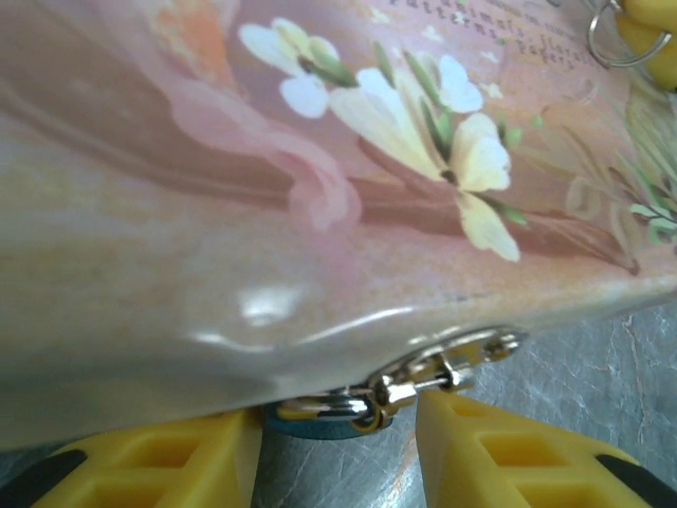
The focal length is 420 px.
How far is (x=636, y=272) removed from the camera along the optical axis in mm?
60

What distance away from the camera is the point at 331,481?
0.112 metres

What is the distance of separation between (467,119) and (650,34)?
0.067 metres

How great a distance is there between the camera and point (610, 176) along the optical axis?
0.071 meters

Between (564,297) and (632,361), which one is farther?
(632,361)

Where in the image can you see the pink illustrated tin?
(317, 191)

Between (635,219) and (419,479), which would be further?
(419,479)

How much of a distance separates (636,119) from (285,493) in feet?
0.395

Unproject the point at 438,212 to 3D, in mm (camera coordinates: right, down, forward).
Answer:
(11, -5, 44)

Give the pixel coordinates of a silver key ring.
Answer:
(611, 40)

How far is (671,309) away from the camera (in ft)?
0.827

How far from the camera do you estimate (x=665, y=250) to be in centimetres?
6.9

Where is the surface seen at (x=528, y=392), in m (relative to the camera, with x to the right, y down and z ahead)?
(0.077, 0.054, 0.163)

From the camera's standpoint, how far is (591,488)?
56 mm

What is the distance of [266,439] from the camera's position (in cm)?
10.8

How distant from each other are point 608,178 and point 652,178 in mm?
18

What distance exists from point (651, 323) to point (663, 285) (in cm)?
21.6

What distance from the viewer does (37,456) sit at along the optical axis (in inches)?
3.35

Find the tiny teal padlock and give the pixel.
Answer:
(317, 423)

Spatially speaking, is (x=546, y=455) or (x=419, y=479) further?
(x=419, y=479)
